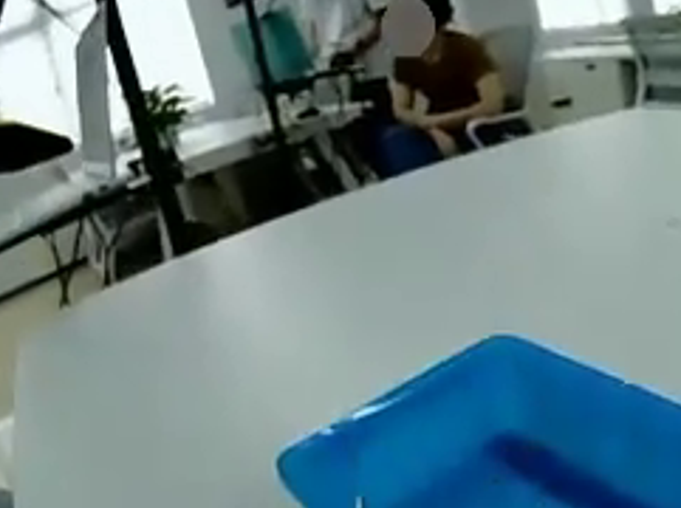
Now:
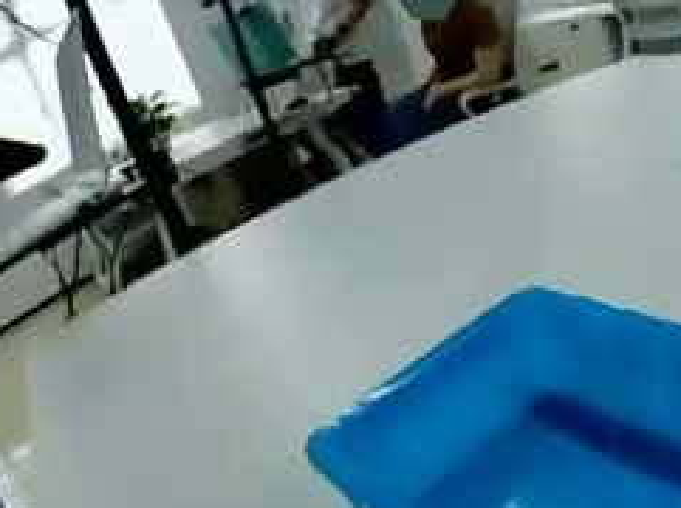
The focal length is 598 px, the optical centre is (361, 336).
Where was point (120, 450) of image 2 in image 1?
[101, 441]
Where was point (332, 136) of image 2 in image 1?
[339, 150]
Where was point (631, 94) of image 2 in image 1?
[634, 145]
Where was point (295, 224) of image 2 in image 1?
[291, 237]
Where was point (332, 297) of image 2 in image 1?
[319, 316]
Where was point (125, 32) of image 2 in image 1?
[147, 21]
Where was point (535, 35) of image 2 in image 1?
[549, 70]
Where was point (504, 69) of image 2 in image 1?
[508, 102]
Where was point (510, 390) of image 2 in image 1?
[474, 428]
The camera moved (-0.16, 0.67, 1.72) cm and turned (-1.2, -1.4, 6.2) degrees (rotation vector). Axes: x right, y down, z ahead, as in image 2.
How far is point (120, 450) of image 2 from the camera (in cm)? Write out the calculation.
In image 1: (101, 441)
Lens distortion: too large to triangulate
Depth by eye ≈ 35.4 cm
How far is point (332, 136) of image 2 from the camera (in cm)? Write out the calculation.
In image 1: (339, 150)
Lens distortion: too large to triangulate
Depth by eye ≈ 219.2 cm
